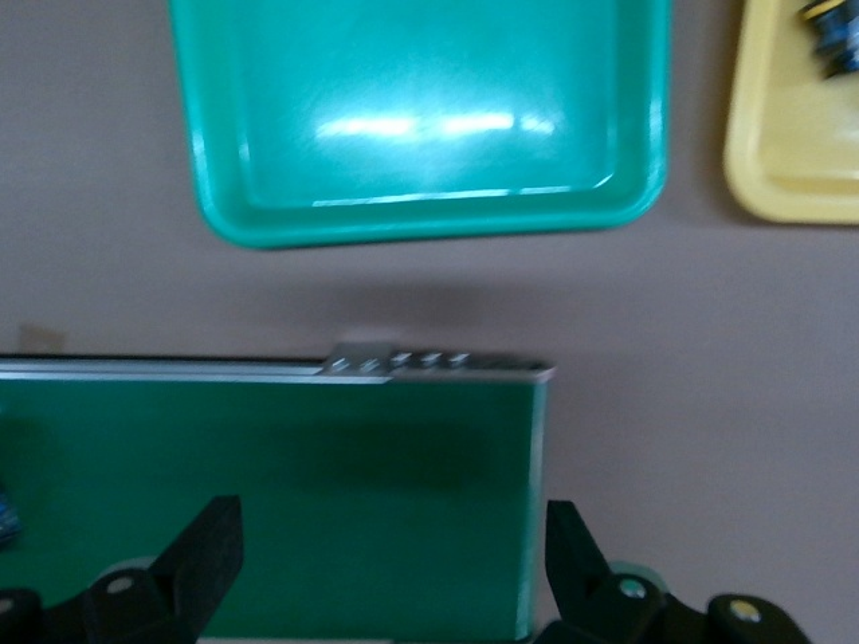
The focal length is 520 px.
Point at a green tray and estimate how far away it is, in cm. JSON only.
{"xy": [350, 121], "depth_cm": 29.4}
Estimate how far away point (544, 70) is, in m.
0.287
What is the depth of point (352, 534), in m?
0.270
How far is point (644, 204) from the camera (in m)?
0.279
